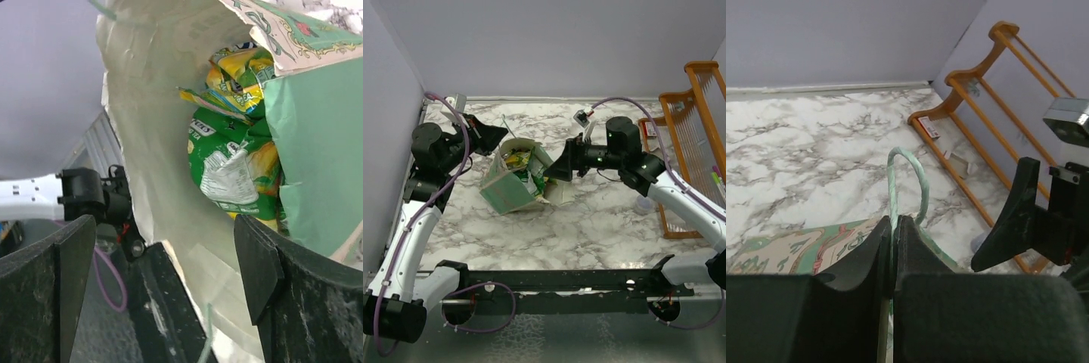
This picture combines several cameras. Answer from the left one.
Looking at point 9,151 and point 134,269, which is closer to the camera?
point 134,269

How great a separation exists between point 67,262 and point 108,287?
1.635 ft

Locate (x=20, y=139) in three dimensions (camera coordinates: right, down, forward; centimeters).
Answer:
(-38.9, -10.1, 70.9)

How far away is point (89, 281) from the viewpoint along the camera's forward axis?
1.986 feet

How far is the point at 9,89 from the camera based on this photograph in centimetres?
61.3

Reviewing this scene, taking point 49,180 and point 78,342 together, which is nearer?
point 49,180

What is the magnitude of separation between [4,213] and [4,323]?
0.429 m

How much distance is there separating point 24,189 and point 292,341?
45.8cm

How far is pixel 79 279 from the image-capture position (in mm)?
122

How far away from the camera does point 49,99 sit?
66.4cm

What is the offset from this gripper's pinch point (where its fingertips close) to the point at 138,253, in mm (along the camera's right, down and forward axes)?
(-69, 112, 388)

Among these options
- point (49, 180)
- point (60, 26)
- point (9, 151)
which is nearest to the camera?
point (49, 180)

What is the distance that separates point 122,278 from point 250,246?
0.475 meters

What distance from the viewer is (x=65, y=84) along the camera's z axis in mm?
656

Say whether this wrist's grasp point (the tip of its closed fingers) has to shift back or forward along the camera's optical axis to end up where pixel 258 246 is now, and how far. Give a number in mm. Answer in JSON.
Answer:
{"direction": "back", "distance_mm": 39}

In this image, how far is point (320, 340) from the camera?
0.220ft

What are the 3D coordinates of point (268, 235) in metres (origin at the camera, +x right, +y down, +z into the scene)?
(0.032, 0.020, 0.110)

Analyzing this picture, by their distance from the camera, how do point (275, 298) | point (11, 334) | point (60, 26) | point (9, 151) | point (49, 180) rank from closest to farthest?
point (11, 334), point (275, 298), point (49, 180), point (60, 26), point (9, 151)

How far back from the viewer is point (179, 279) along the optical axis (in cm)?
47.1

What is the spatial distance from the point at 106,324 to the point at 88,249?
0.480m

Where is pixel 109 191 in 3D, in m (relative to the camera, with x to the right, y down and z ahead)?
(-0.132, 0.019, 0.543)

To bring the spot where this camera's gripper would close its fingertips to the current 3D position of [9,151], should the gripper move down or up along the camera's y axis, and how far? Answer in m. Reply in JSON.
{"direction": "up", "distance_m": 0.092}

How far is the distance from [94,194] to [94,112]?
32.4cm

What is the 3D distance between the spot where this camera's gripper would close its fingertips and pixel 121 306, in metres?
0.446

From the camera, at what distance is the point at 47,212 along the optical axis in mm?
459

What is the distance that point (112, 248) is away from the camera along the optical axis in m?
0.589
